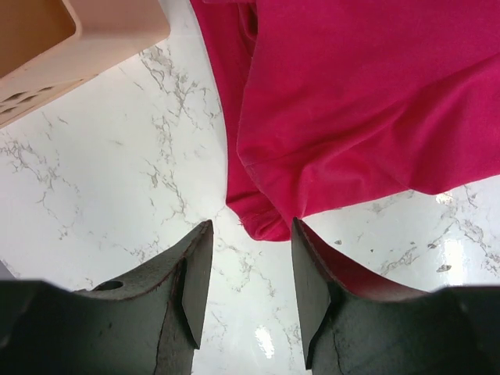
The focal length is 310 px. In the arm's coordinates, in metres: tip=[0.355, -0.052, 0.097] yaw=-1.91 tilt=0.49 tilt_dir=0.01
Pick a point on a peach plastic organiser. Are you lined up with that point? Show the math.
Peach plastic organiser: pixel (76, 38)
Going straight down, the gripper lands at: (266, 185)
Offset right in the image ≈ -0.067 m
Offset up in the image ≈ 0.084 m
Image right, in the arm's axes = (cos(yaw), sin(yaw)) = (cos(-1.91), sin(-1.91)) = (-0.333, -0.943)
Image up, in the arm's axes = (-sin(yaw), cos(yaw)) = (0.943, -0.333)
Move = offset right · image right + offset up · image up = -0.067 · (-0.333, -0.943) + 0.084 · (0.943, -0.333) = (0.102, 0.035) m
Target = tip + move = (0.355, -0.052) + (0.102, 0.035) = (0.457, -0.017) m
Distance to move = √(0.102² + 0.035²) = 0.108 m
Lined up (within 0.02 m)? 0.108 ≥ 0.02, so no
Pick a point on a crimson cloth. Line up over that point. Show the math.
Crimson cloth: pixel (360, 101)
Going straight down, the gripper lands at: (266, 185)
Offset right in the image ≈ 0.053 m
Offset up in the image ≈ 0.051 m
Image right, in the arm's axes = (cos(yaw), sin(yaw)) = (cos(-1.91), sin(-1.91)) = (-0.333, -0.943)
Image up, in the arm's axes = (-sin(yaw), cos(yaw)) = (0.943, -0.333)
Move = offset right · image right + offset up · image up = 0.053 · (-0.333, -0.943) + 0.051 · (0.943, -0.333) = (0.030, -0.067) m
Target = tip + move = (0.355, -0.052) + (0.030, -0.067) = (0.385, -0.119) m
Distance to move = √(0.030² + (-0.067)²) = 0.073 m
Already lined up (within 0.02 m)? 0.073 ≥ 0.02, so no
